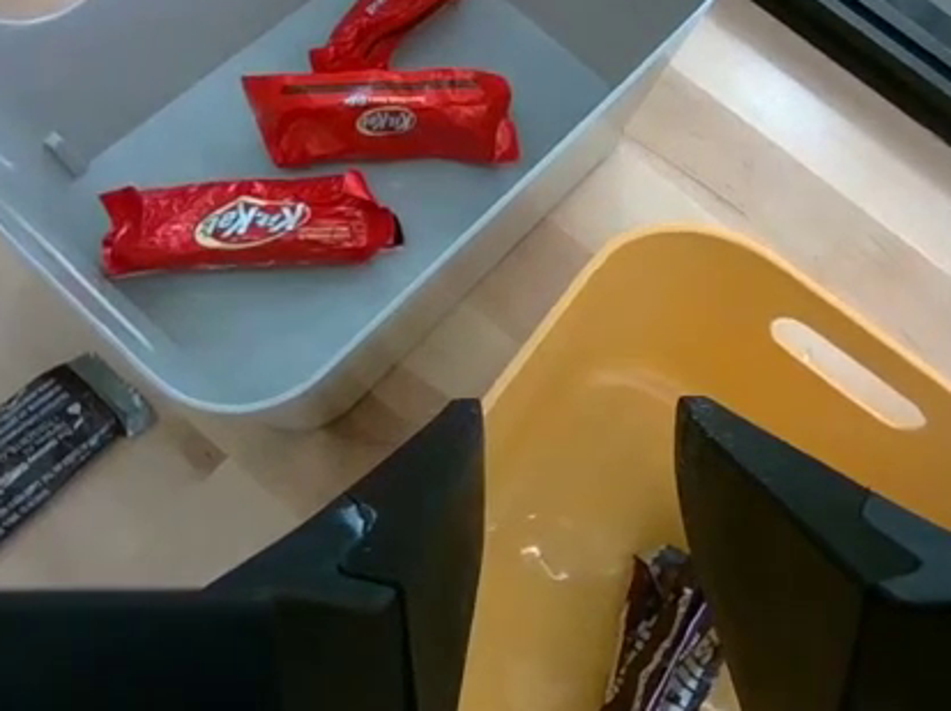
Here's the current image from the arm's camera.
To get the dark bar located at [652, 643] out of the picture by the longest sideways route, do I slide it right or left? Left
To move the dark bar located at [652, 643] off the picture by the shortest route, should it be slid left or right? Right
